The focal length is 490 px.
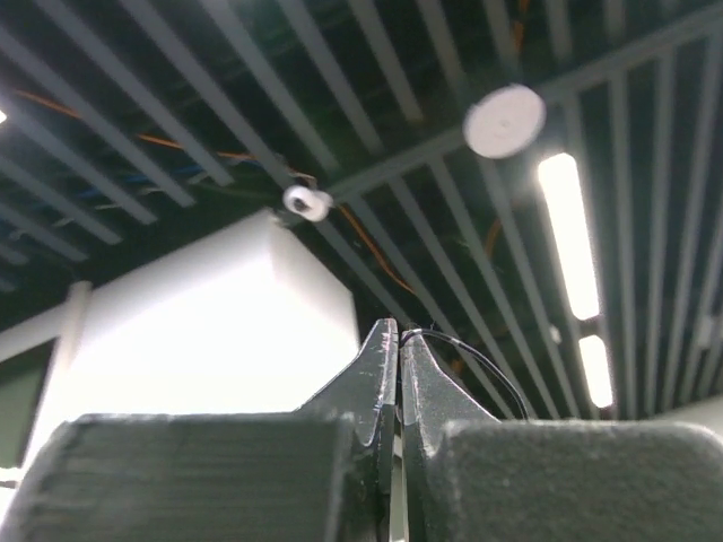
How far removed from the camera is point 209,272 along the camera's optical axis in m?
1.54

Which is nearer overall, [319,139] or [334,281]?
[319,139]

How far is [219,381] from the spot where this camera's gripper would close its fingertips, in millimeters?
1189

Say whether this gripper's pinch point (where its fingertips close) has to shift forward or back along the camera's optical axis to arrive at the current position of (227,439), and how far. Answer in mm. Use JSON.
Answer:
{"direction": "back", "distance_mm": 114}

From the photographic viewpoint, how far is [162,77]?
1328 millimetres

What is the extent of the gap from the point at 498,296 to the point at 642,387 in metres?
1.81

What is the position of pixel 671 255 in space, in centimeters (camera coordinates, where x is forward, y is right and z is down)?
(225.0, 151.4, -7.6)

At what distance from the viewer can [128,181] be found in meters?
1.58

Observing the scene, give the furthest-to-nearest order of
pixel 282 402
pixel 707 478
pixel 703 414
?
pixel 703 414 → pixel 282 402 → pixel 707 478

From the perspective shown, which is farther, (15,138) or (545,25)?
(15,138)

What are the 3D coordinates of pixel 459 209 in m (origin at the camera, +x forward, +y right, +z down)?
(1.791, 0.365, -0.228)

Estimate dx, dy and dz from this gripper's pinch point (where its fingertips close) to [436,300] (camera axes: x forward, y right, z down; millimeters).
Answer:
(2181, 352, 124)

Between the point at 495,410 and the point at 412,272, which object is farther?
the point at 495,410

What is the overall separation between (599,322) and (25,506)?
9.429 feet

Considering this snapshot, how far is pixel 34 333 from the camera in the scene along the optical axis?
190.4cm

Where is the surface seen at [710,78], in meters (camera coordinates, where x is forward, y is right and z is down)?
(1.477, 1.126, -0.625)

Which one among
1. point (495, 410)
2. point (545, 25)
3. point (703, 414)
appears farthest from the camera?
point (703, 414)

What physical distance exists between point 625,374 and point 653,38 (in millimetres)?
2446

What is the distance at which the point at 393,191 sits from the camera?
1726 mm

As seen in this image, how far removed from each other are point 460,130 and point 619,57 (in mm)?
496

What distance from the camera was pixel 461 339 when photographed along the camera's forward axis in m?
2.61

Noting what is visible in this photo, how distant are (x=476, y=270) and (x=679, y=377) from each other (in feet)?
7.23

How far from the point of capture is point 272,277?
4.644 ft

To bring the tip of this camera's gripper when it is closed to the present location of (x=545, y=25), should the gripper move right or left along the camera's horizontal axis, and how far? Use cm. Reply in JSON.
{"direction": "right", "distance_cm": 50.2}

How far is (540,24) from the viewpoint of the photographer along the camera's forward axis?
1.32 m

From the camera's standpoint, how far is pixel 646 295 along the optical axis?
248.0cm

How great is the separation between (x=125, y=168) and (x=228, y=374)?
0.75 meters
